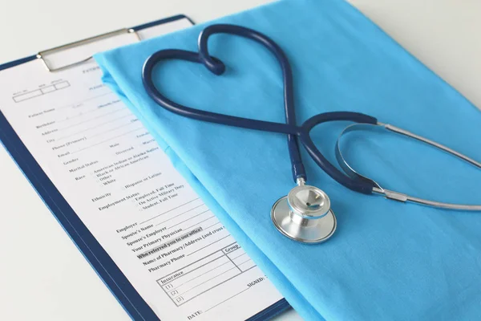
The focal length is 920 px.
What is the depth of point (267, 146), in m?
0.774
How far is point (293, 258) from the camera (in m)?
0.699
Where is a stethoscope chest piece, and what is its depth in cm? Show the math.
Position in the image: (305, 215)
Opposite edges: (273, 205), (336, 225)
Size in the image = √((336 − 273)² + (225 − 205)²) = 66 px
True size ≈ 5.1 cm
Distance = focal length × true size / size in the image = 920 × 5.1 / 66 = 71.1 cm
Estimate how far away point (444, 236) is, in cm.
73.3
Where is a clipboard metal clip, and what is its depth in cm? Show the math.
Position in the image: (78, 44)
Opposite edges: (42, 62), (133, 29)
Size in the image = √((133 − 42)² + (62 − 29)²) = 97 px
True size ≈ 9.2 cm
Distance = focal length × true size / size in the image = 920 × 9.2 / 97 = 87.3 cm
